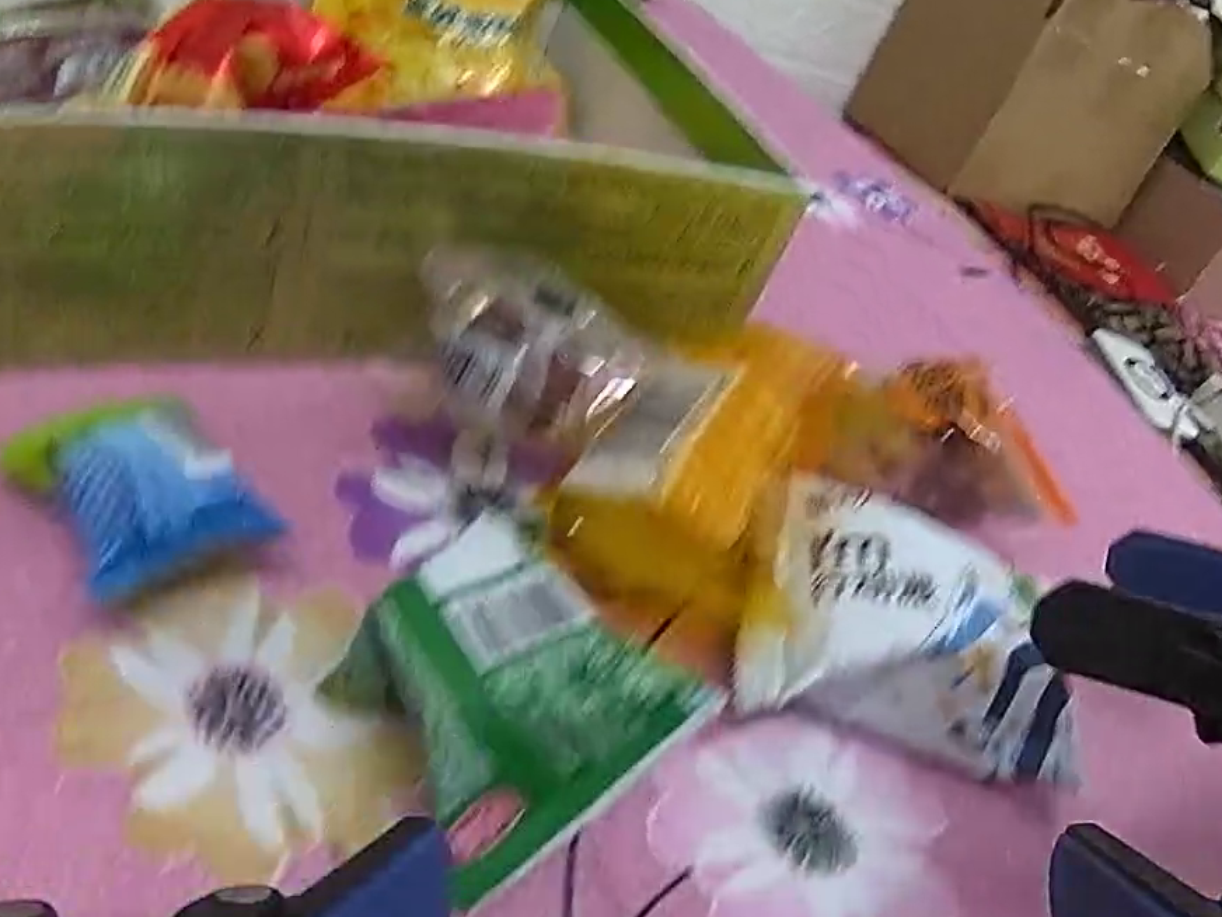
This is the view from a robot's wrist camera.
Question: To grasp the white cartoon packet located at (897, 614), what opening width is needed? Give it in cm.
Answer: Best guess: 7.5cm.

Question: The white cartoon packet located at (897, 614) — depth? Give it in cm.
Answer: It's 22.9cm away.

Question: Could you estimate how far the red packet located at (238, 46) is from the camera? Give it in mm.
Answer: Roughly 206mm.

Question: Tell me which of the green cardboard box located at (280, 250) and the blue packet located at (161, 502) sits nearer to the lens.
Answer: The blue packet sits closer.

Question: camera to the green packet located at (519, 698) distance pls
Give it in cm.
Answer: Roughly 17.3cm from the viewpoint.

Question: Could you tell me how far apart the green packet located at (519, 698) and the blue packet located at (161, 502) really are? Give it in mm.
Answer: About 78mm apart.

